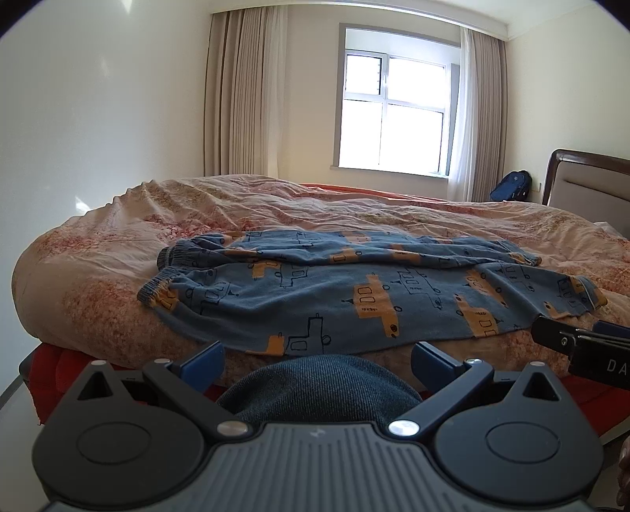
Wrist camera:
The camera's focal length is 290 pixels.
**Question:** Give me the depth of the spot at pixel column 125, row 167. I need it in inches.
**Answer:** 60.0

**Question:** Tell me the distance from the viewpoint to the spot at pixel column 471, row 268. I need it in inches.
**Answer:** 16.5

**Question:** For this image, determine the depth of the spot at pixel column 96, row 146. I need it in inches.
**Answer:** 47.0

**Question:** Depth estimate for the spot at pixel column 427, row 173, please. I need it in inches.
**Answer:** 118.3

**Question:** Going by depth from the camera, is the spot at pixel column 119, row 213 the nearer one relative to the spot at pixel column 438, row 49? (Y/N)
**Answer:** Y.

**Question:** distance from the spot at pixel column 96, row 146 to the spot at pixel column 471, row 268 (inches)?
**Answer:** 72.6

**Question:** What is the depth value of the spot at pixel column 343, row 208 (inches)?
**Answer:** 28.9

